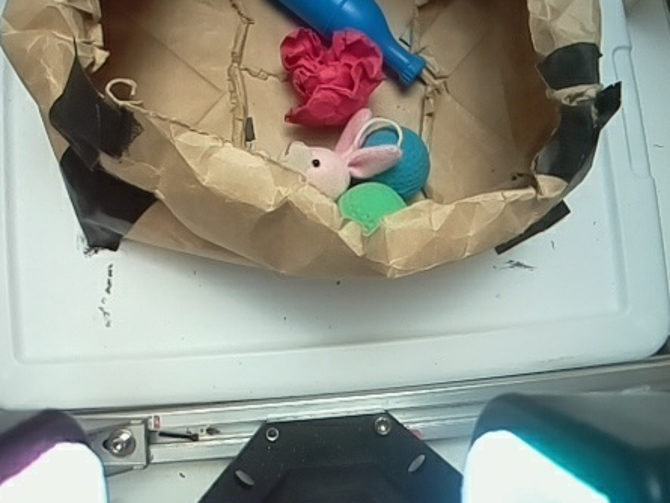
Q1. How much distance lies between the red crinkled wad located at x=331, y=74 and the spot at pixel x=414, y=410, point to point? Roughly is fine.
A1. 20 centimeters

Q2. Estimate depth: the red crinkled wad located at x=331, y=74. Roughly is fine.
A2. 27 centimeters

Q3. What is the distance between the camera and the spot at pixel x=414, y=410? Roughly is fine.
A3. 30 centimeters

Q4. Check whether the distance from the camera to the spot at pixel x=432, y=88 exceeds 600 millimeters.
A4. No

